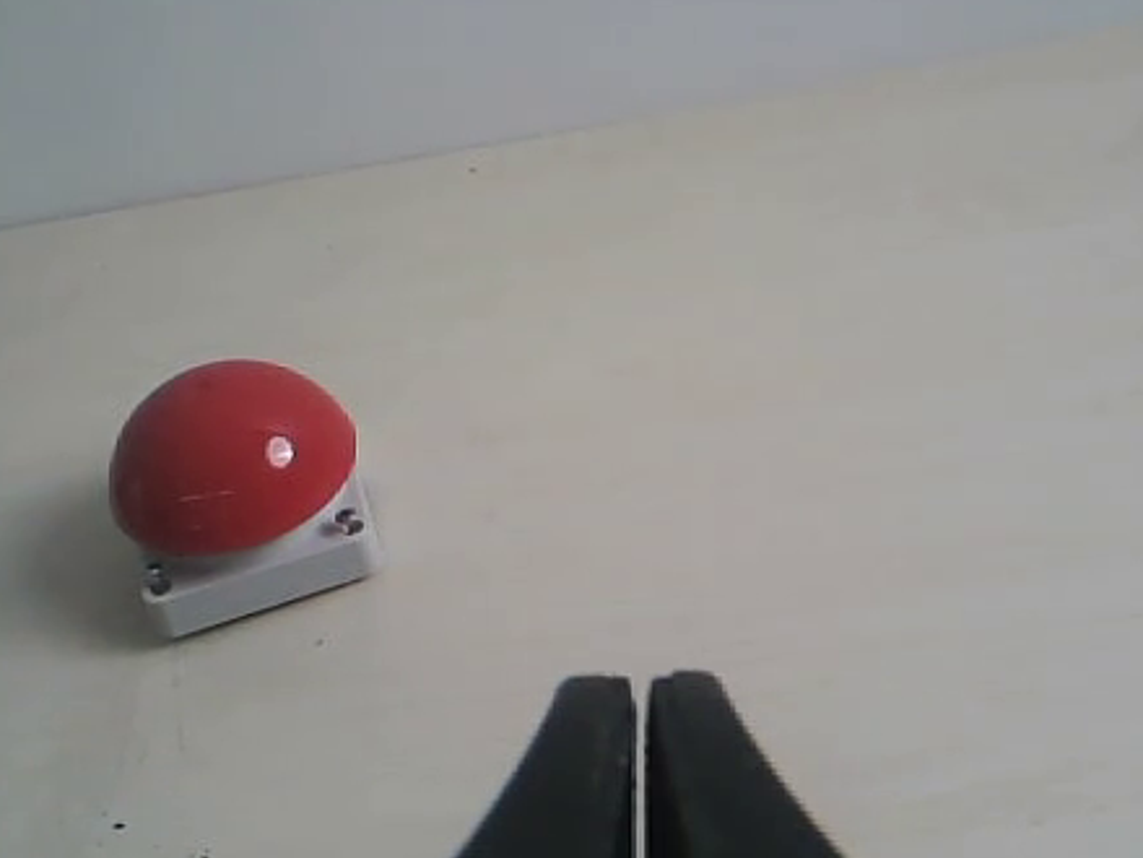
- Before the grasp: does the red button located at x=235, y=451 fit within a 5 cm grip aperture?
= No.
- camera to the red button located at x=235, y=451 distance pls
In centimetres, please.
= 44.4
